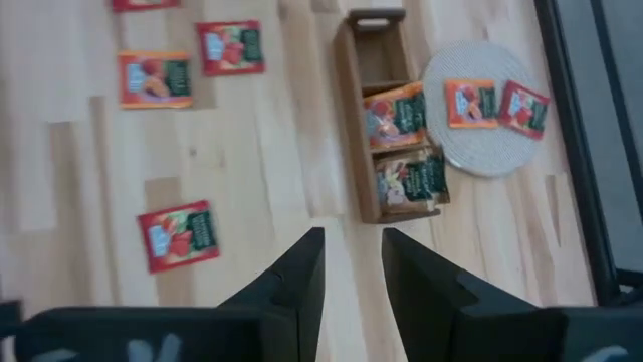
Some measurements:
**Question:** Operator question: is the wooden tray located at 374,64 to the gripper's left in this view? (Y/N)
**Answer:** N.

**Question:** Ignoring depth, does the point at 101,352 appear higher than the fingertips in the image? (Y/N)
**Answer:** N.

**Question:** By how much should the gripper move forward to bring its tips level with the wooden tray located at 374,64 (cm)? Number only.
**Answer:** 35.8

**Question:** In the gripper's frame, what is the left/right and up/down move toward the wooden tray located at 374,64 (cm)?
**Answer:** right 5.6 and up 5.0

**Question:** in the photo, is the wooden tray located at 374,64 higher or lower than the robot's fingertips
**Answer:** Higher.

